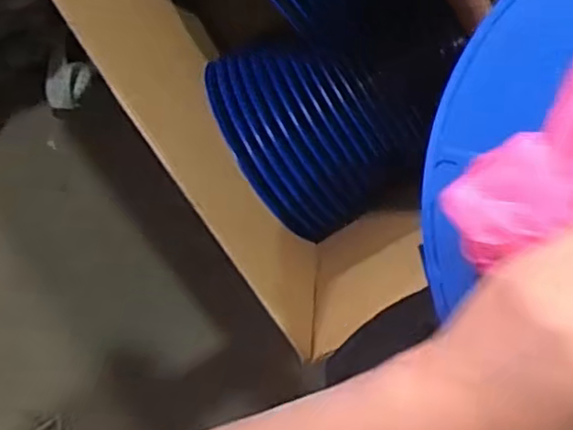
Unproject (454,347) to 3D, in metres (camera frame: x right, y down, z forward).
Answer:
(0.076, 0.057, 0.277)

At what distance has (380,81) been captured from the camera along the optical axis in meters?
0.86

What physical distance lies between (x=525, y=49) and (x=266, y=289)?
0.48 metres

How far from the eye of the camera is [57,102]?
1196mm

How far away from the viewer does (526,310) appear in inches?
9.87

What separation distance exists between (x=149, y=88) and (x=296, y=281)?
30.9 cm

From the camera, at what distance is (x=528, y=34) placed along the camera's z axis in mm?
315

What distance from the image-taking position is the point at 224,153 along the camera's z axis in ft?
2.79

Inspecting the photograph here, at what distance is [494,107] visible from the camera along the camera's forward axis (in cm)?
33.2

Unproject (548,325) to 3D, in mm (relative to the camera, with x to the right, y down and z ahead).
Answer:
(105, 43, 241)

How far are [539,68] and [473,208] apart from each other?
0.312ft

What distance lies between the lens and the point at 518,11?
12.45 inches

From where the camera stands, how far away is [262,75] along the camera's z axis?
2.877ft

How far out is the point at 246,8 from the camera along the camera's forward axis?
1.03m

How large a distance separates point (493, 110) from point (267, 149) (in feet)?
1.80

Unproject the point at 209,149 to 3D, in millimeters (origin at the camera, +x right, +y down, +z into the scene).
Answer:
(-89, -88, 812)
